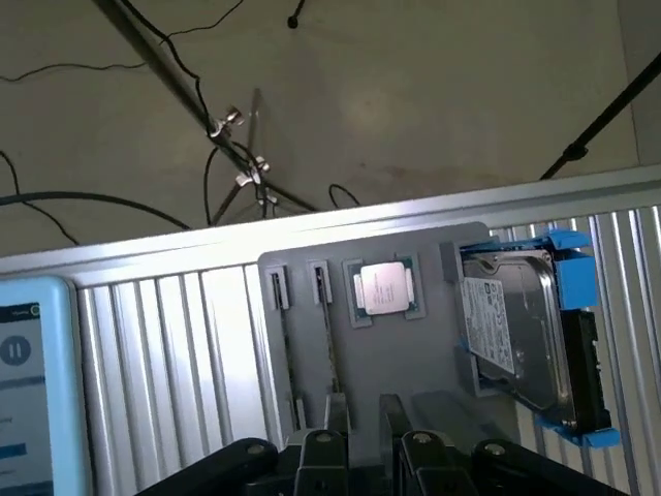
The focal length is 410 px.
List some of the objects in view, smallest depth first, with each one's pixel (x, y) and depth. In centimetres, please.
1. silver hard drive: [513, 330], 25.6 cm
2. black metal tripod: [121, 16], 27.6 cm
3. light blue tablet: [43, 444], 31.9 cm
4. gray plastic tray: [409, 359], 35.6 cm

